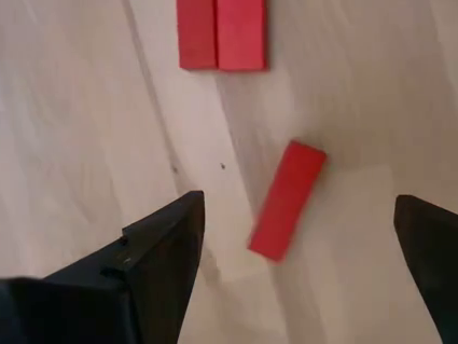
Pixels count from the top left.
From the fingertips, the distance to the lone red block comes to 4 inches.
